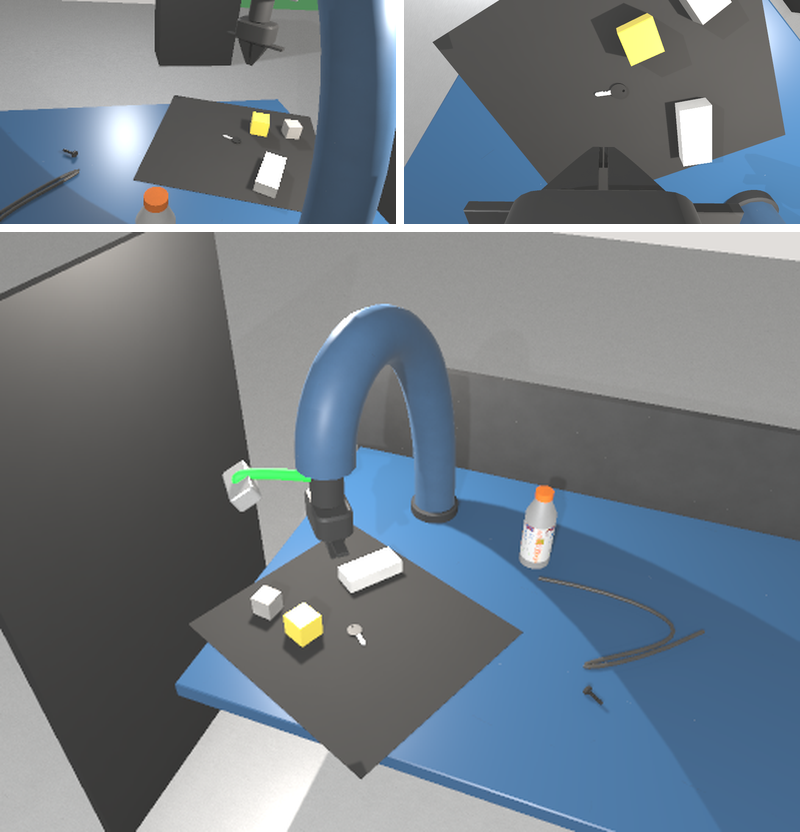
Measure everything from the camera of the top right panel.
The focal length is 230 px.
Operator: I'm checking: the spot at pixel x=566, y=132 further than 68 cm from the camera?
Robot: no
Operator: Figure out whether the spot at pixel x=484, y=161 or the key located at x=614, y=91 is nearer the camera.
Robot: the key located at x=614, y=91
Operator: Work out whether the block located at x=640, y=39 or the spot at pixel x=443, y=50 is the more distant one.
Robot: the spot at pixel x=443, y=50
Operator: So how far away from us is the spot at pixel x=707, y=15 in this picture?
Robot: 25.6 cm
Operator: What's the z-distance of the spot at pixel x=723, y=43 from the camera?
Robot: 30.3 cm
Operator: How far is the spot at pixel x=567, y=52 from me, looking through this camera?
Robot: 31.3 cm
